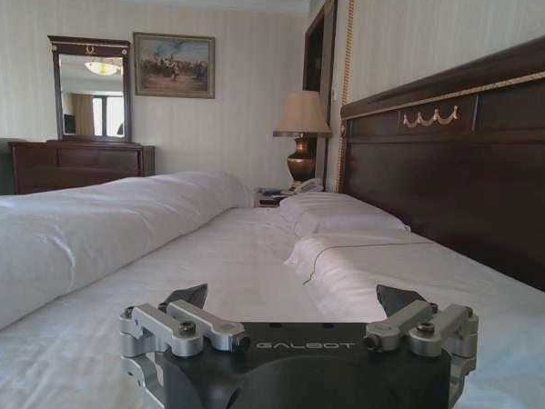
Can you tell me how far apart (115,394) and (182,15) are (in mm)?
3851

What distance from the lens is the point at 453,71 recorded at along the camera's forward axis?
1084 millimetres

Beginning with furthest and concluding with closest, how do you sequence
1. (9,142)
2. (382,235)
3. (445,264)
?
(9,142)
(382,235)
(445,264)

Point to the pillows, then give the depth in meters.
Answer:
(339,213), 1.434 meters

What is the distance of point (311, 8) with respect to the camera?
11.671 feet

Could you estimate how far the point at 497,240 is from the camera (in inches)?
35.96

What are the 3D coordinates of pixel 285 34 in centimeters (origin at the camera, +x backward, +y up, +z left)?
(-374.1, 178.6, -13.4)

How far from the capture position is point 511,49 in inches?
34.13

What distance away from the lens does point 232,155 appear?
3.903 metres

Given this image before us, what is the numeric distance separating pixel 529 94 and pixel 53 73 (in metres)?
4.045

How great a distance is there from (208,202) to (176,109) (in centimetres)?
249.9

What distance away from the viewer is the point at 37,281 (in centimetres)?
72.5

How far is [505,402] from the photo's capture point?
18.98 inches

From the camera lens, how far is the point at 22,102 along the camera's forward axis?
3589 millimetres

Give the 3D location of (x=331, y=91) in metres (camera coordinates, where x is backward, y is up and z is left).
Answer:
(-2.713, 0.860, -0.449)

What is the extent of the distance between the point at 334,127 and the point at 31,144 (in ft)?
8.814

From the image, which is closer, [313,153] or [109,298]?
[109,298]

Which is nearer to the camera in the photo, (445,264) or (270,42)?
(445,264)
